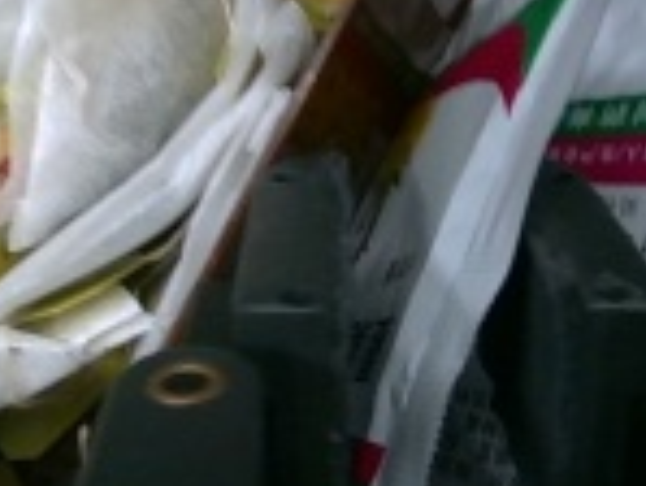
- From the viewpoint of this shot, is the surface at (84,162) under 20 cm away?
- yes
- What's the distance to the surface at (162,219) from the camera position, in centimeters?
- approximately 10.8 cm
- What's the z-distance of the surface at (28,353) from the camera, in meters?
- approximately 0.108 m
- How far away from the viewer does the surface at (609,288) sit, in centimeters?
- approximately 7.1 cm
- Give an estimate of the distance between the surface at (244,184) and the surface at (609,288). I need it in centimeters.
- approximately 4.6 cm
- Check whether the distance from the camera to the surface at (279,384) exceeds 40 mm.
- yes
